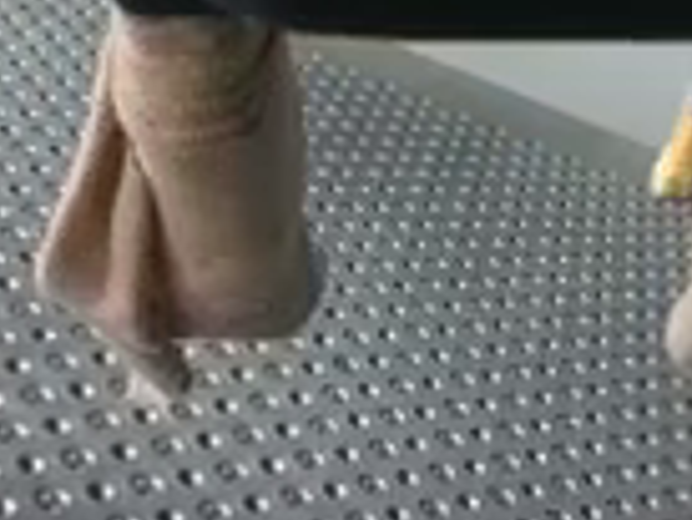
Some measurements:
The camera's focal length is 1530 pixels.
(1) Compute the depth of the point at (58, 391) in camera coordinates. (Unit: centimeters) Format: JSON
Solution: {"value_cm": 46.3}
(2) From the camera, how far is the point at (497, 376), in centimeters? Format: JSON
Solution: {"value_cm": 55.6}
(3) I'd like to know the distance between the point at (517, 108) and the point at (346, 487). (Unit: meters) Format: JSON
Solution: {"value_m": 0.388}
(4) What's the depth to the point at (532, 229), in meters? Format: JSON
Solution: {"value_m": 0.681}
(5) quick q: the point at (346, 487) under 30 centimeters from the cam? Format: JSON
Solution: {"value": false}
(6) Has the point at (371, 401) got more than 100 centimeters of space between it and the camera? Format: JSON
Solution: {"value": false}
